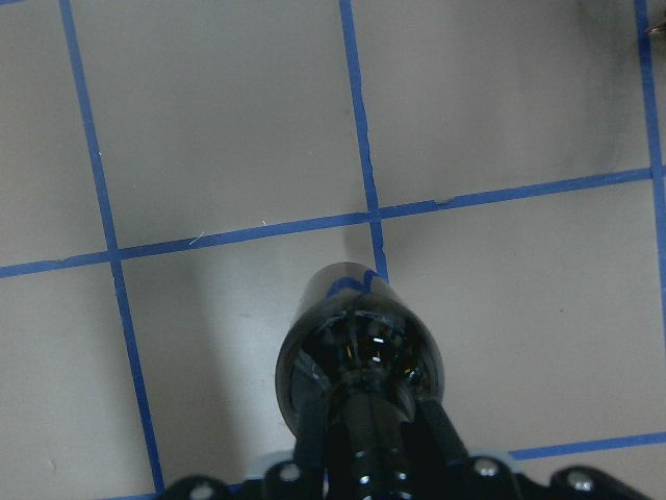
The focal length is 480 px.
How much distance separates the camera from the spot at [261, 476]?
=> 0.112 m
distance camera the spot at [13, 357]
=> 0.458 m
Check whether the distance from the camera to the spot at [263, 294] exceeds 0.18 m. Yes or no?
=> Yes
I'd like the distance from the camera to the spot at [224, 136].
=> 0.426 m
